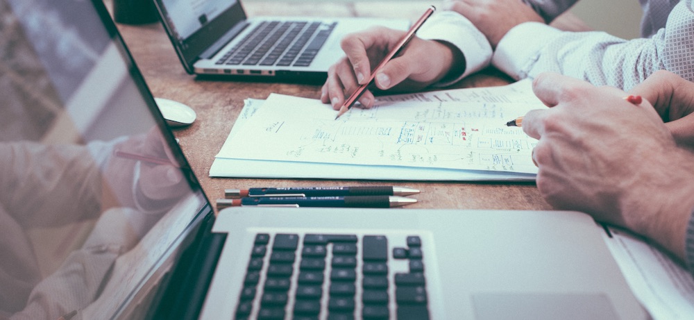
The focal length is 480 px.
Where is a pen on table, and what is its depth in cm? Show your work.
Position in the image: (320, 201)
Edges: (216, 203), (416, 201)
Span in the image = √((416 − 216)² + (203 − 201)²) = 200 px
Physical span ≈ 13.8 cm
Distance = focal length × physical span ÷ span in the image = 480 × 13.8 ÷ 200 = 33.1 cm
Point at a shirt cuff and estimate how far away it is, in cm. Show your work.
Position in the image: (459, 40)
Edges: (432, 15), (485, 66)
Span in the image = √((485 − 432)² + (66 − 15)²) = 74 px
Physical span ≈ 8.2 cm
Distance = focal length × physical span ÷ span in the image = 480 × 8.2 ÷ 74 = 53.2 cm
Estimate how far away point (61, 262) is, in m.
0.243
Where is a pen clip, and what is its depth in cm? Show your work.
Position in the image: (275, 195)
Edges: (248, 196), (305, 194)
Span in the image = √((305 − 248)² + (196 − 194)²) = 57 px
Physical span ≈ 4.1 cm
Distance = focal length × physical span ÷ span in the image = 480 × 4.1 ÷ 57 = 34.5 cm
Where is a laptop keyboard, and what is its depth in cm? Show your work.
Position in the image: (280, 44)
Edges: (216, 62), (334, 28)
Span in the image = √((334 − 216)² + (62 − 28)²) = 123 px
Physical span ≈ 15.1 cm
Distance = focal length × physical span ÷ span in the image = 480 × 15.1 ÷ 123 = 58.9 cm
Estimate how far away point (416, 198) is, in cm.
34.6
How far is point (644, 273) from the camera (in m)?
0.273
